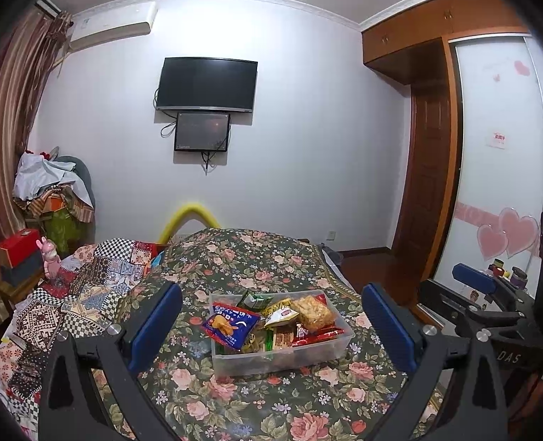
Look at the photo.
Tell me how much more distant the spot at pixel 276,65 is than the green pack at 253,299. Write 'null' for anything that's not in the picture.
1.05 metres

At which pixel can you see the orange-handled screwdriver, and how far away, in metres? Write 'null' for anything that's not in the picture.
null

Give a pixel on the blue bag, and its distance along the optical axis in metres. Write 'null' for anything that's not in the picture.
230,327, 0.31 metres

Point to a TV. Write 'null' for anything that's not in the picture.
207,85

